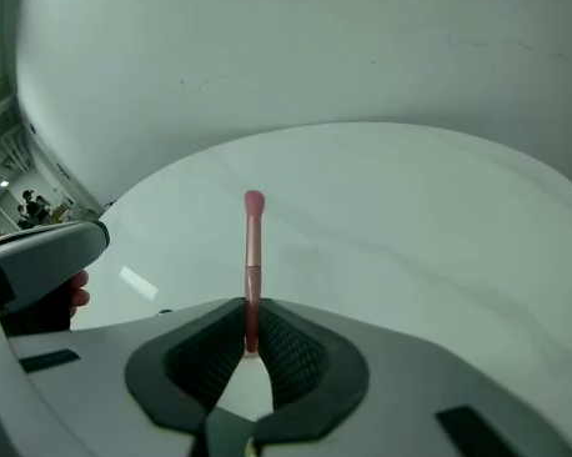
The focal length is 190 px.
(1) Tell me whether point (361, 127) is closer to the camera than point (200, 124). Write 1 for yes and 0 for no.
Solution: 1
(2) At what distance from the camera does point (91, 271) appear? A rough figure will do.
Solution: 30 cm
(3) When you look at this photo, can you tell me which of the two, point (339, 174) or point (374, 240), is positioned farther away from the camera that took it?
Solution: Point (339, 174)
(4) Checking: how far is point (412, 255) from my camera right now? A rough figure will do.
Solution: 19 cm
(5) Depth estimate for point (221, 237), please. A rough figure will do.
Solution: 27 cm
